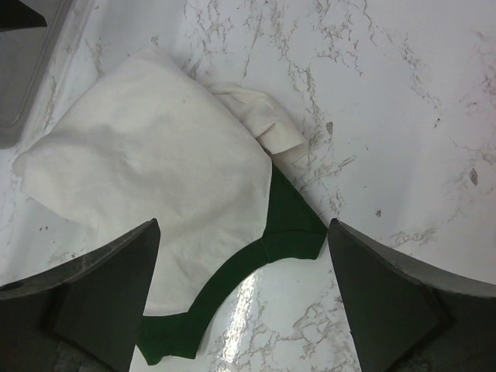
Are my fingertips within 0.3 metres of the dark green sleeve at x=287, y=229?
yes

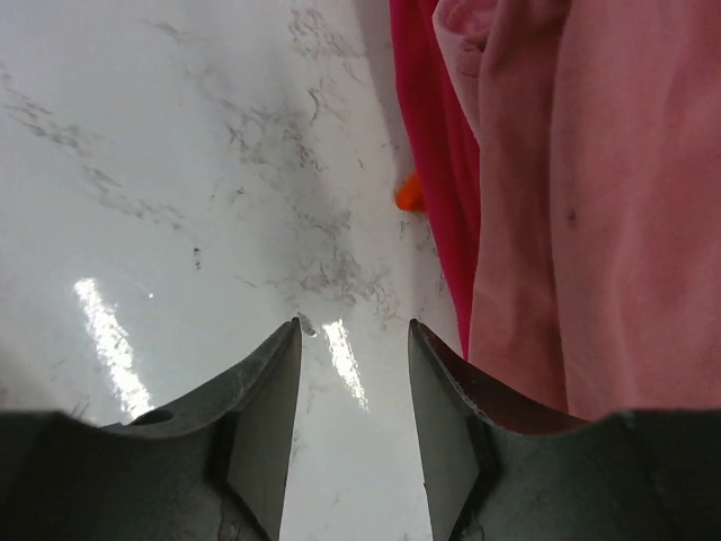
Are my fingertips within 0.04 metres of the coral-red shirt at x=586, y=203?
no

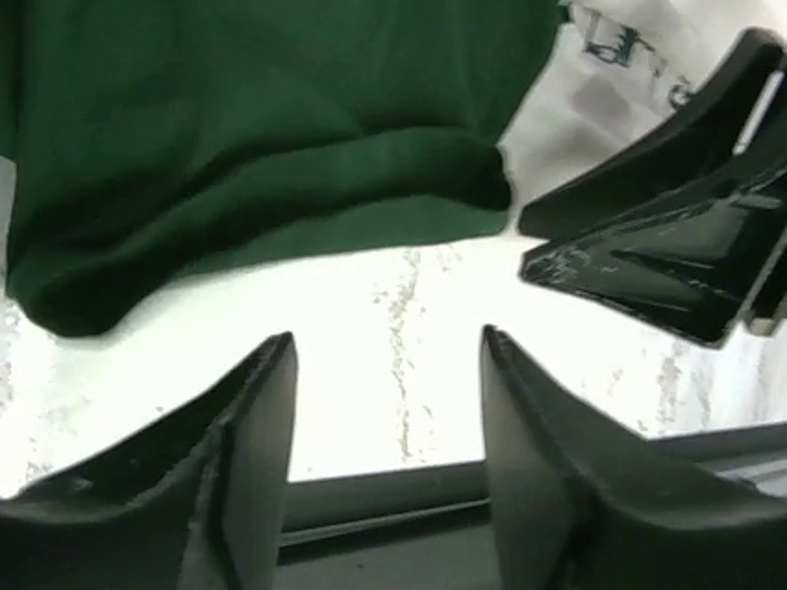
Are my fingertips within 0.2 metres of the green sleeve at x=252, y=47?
yes

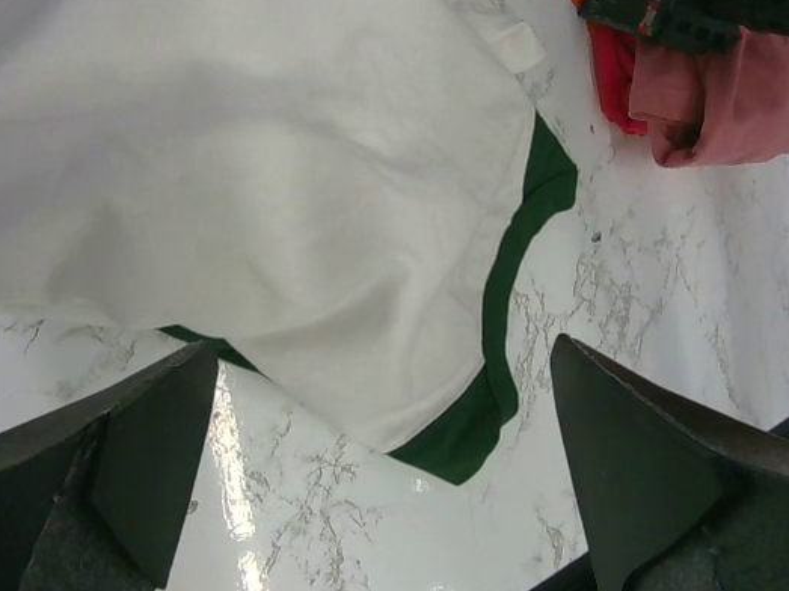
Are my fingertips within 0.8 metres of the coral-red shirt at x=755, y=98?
yes

